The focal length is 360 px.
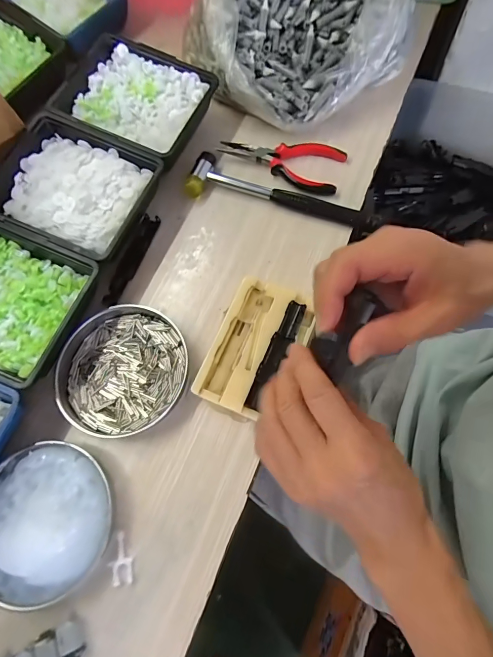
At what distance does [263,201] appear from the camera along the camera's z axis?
43.9 centimetres

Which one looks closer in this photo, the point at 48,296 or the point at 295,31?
the point at 48,296

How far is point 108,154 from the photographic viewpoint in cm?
42.0

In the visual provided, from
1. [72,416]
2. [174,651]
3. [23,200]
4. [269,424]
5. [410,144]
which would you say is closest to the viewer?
[269,424]

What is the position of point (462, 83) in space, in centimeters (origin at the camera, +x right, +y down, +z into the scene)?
(33.4, -37.8, 55.4)

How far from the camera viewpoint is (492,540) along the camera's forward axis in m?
0.286

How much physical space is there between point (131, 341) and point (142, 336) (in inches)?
0.52

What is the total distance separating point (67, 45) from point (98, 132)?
0.204 m

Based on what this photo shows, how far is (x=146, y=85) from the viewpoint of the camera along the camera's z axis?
449 mm

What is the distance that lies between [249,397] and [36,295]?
0.247 metres

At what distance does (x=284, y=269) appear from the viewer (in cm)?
41.1

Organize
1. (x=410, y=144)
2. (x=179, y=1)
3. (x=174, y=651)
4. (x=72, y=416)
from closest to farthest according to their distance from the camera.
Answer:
1. (x=174, y=651)
2. (x=72, y=416)
3. (x=179, y=1)
4. (x=410, y=144)

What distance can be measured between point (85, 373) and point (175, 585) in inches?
8.62

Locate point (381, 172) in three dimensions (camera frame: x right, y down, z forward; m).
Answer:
(0.239, -0.276, 0.634)

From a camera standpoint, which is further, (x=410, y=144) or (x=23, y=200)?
(x=410, y=144)

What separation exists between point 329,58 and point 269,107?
0.341 ft

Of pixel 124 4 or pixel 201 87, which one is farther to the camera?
pixel 124 4

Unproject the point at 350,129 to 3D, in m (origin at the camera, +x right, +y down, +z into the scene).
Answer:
(0.134, -0.258, 0.465)

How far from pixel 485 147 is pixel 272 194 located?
445 mm

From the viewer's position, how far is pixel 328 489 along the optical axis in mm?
214

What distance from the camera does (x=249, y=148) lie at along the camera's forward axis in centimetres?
45.9

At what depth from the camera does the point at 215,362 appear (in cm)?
36.4

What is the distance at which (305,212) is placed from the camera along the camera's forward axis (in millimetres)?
427
